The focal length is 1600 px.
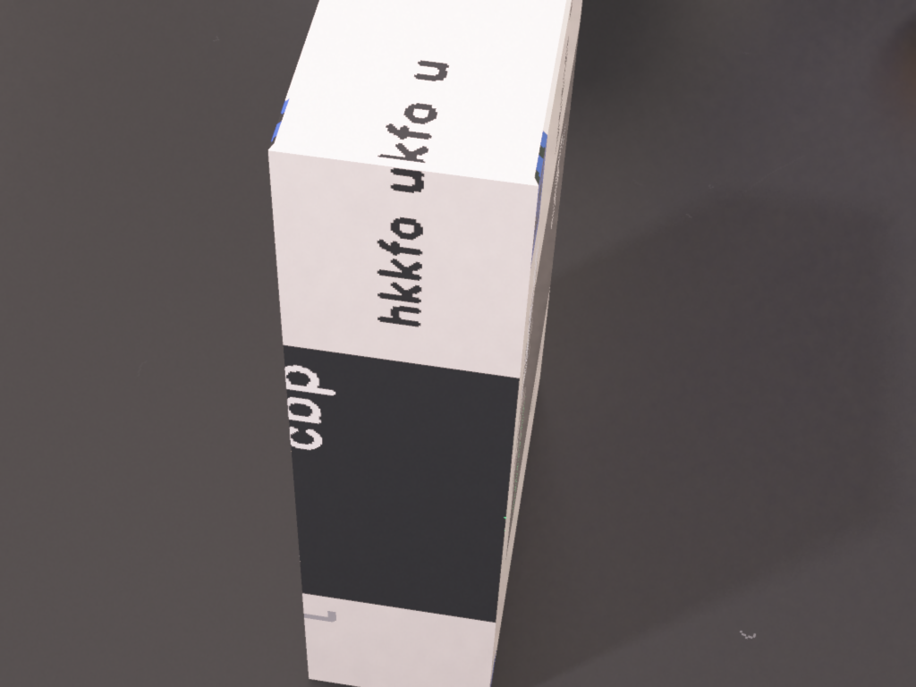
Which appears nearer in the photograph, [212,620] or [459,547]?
[459,547]

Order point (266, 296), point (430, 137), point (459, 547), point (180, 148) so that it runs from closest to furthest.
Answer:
point (430, 137)
point (459, 547)
point (266, 296)
point (180, 148)

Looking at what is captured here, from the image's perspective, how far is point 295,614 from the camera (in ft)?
1.21

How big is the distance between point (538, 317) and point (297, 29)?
211mm

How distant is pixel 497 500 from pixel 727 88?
0.24 metres

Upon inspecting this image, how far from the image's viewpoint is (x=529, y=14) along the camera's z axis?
25.9 centimetres

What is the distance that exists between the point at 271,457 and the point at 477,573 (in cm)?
9.9

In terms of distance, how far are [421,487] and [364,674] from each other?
2.94 inches

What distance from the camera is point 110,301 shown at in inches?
16.93

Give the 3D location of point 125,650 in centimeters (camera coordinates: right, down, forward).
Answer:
(-7.5, 6.9, 36.2)

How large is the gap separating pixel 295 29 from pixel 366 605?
23.6 centimetres

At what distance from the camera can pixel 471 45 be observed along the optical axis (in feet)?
0.83

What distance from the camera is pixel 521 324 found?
257mm

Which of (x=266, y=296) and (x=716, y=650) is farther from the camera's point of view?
(x=266, y=296)

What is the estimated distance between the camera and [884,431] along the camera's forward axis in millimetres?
410

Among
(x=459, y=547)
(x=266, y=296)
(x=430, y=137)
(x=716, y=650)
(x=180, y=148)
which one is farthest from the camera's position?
(x=180, y=148)

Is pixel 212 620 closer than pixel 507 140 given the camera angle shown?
No

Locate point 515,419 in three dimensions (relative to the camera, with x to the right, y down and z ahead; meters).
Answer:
(0.010, 0.013, 0.276)

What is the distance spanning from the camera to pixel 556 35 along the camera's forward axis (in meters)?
0.26

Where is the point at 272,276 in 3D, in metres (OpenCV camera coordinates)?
(-0.051, -0.018, 0.438)

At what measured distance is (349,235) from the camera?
24.8 cm

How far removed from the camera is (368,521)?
0.31 metres
